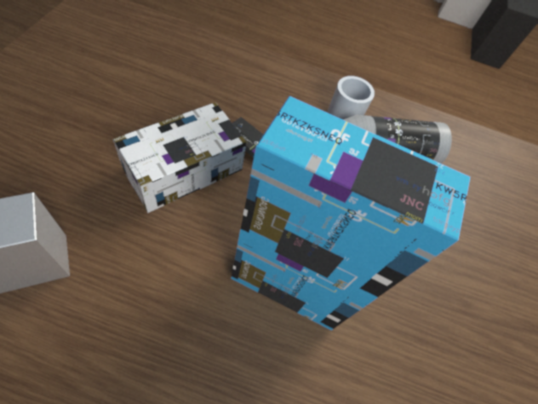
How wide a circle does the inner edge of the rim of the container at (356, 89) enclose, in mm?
39
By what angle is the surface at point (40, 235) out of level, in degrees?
90
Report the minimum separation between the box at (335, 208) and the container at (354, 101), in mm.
209
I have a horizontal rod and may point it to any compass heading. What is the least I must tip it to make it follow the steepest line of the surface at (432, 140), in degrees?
33
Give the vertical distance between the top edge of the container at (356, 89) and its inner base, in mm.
48
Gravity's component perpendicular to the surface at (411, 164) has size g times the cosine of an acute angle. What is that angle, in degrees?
0
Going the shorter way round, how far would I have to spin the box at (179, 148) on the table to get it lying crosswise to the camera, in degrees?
34
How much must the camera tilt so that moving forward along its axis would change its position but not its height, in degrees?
58
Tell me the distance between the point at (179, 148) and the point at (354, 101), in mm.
224
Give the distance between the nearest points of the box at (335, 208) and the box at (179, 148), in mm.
86
